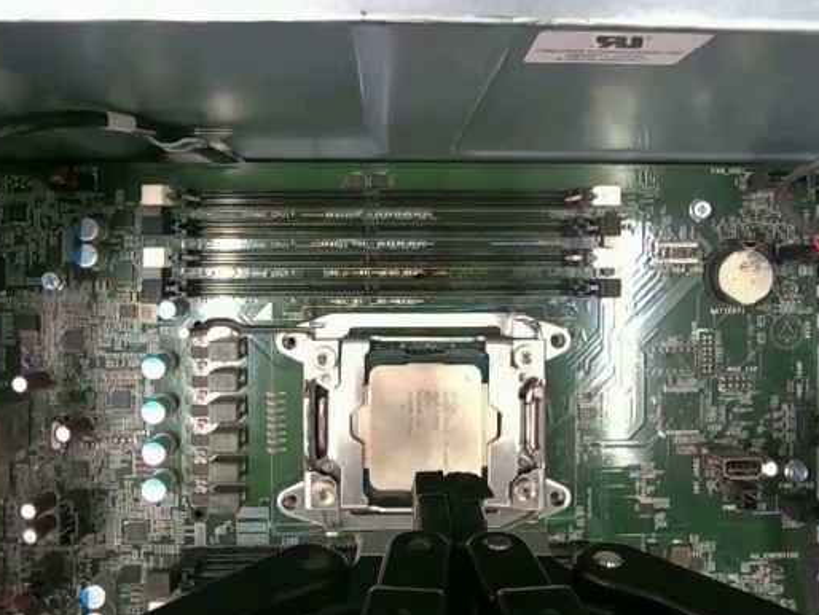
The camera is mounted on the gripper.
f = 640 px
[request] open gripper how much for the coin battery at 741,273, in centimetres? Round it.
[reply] 2
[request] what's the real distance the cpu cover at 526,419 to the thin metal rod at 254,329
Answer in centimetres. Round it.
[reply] 10
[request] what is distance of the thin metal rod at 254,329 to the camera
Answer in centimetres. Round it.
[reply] 22
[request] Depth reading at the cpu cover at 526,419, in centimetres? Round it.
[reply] 22
